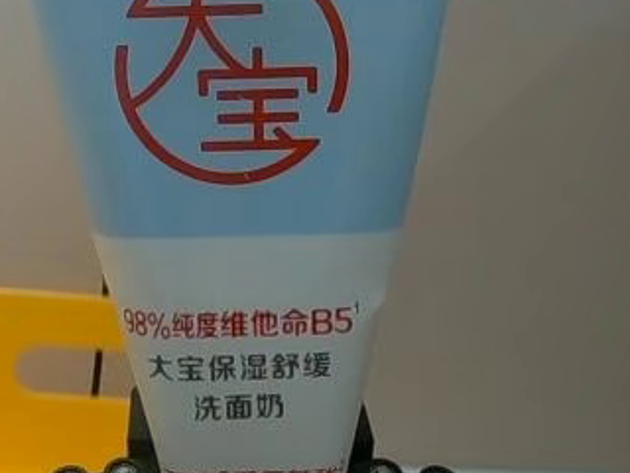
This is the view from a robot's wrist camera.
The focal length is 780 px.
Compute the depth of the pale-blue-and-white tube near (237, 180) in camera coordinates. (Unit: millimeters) Somewhere near 109 millimeters.
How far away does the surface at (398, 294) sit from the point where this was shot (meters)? Maybe 0.472 meters.
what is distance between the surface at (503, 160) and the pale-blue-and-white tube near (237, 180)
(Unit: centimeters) About 36.7 centimeters apart.
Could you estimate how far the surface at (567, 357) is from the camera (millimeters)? About 517 millimeters.
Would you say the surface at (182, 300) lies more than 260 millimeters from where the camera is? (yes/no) no
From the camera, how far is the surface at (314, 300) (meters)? Looks like 0.124 meters.
